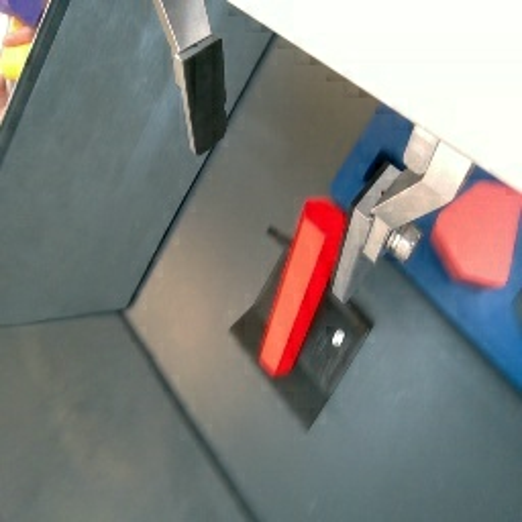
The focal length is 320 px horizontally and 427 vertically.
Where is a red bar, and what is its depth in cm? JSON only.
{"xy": [315, 251], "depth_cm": 25.8}
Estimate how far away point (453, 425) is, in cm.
30.7
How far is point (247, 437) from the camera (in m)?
0.389
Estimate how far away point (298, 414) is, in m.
0.331
